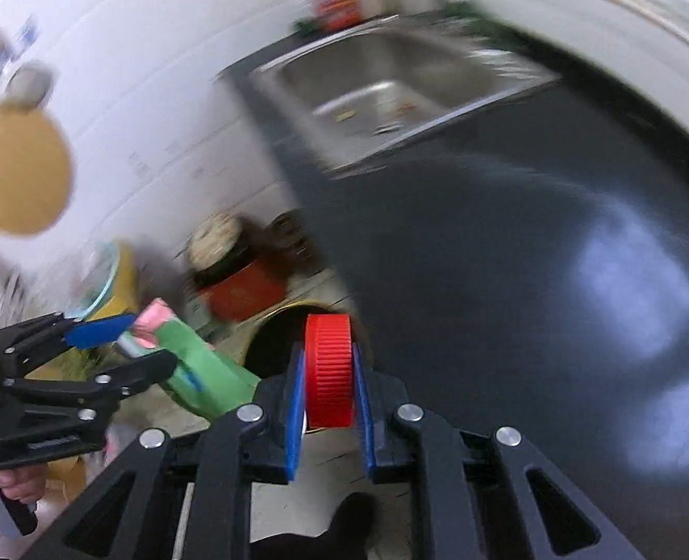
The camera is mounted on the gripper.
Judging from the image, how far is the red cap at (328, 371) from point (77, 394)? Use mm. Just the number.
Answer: 116
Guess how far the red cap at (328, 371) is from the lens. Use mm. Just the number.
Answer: 108
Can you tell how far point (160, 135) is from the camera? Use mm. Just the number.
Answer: 783
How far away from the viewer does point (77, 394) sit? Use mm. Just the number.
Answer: 100
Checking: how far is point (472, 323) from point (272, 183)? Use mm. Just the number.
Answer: 1023
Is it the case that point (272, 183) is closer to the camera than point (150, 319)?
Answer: no
